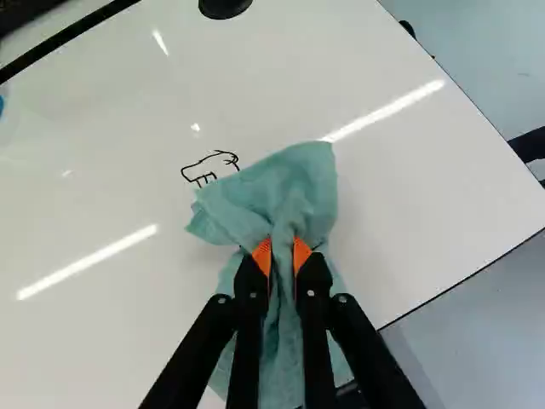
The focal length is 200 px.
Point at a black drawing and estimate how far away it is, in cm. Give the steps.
Position in the image: (220, 164)
Edges: (185, 178), (237, 155)
Apparent span = sqrt((237 - 185)**2 + (178 - 155)**2) = 57 px
Actual span ~ 7.2 cm
Depth = focal length * actual span / apparent span = 200 * 7.2 / 57 = 25.3 cm
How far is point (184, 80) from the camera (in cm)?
29.0
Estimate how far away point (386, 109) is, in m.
0.256
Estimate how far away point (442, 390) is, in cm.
81.5
